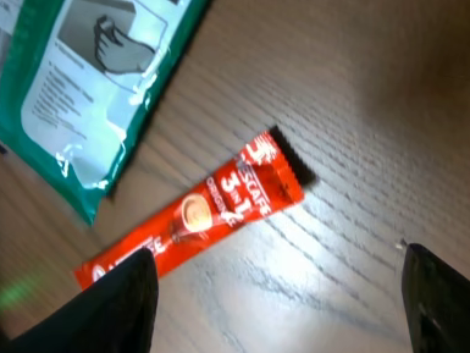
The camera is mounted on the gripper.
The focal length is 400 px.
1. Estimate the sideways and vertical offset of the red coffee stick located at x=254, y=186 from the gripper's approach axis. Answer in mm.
9 to the left, 21 down
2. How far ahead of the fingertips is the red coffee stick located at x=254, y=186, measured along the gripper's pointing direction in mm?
78
